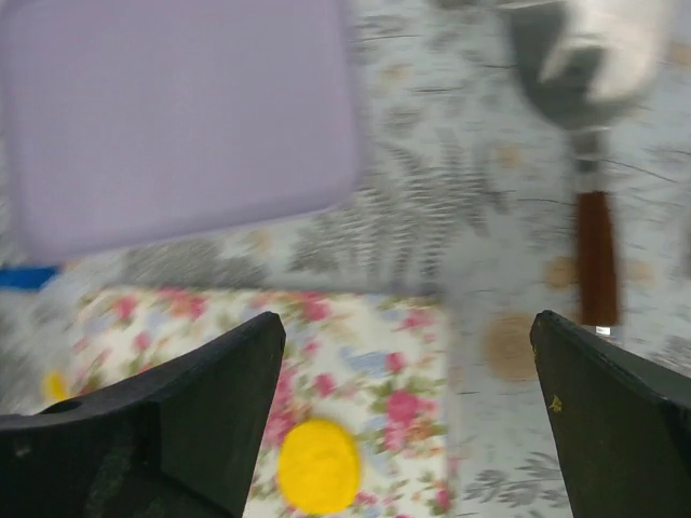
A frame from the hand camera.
What is the depth value of the floral tray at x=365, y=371?
A: 847 mm
B: 317 mm
C: 518 mm

B

What is the depth value of the ragged yellow dough at x=317, y=459?
A: 314 mm
B: 492 mm

A

hmm, the ragged yellow dough at x=317, y=459... left of my hand or right?
A: left
B: right

A

how much do we shift the wrist sideways to center the fingers on the floral tray
A: left: 29 mm
B: right: 29 mm

A

